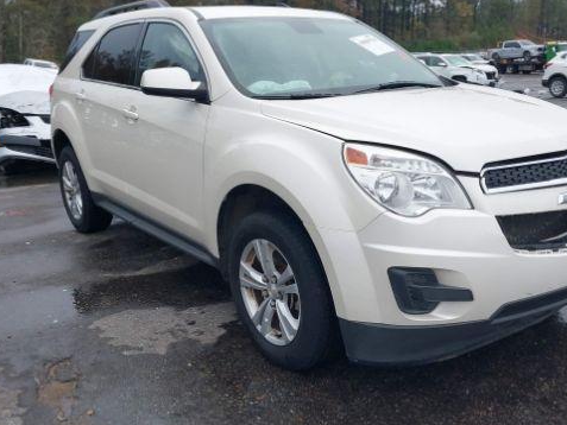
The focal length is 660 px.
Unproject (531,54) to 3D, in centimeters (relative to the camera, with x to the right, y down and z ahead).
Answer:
(1546, -988, 4051)

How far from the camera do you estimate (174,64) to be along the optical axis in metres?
4.14

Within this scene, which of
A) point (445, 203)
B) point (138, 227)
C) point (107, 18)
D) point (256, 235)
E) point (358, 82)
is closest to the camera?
point (445, 203)

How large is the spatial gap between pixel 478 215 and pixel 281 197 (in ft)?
2.87

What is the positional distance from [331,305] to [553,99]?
22.2 m

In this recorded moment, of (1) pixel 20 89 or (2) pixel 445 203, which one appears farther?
(1) pixel 20 89

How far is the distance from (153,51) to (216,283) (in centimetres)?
162

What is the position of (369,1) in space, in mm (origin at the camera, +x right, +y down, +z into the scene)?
(9461, -23318, 72594)

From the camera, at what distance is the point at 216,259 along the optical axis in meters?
3.72

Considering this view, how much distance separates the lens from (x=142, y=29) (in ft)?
15.2

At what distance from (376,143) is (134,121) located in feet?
6.83

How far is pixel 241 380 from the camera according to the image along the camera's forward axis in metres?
3.22

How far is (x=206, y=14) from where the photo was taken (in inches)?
161

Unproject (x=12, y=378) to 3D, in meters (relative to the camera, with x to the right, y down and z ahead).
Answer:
(-1.34, 0.82, 3.34)

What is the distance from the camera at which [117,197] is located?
4.87m

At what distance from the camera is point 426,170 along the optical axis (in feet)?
8.78

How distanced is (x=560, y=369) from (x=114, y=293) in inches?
111

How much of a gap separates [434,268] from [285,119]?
1.03 metres

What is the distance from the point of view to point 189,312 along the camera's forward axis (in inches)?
161

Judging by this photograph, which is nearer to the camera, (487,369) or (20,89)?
(487,369)

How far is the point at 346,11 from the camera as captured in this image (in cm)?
6935

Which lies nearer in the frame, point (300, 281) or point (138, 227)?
point (300, 281)

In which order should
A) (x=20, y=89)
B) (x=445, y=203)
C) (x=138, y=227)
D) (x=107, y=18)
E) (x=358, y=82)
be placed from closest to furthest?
(x=445, y=203) → (x=358, y=82) → (x=138, y=227) → (x=107, y=18) → (x=20, y=89)
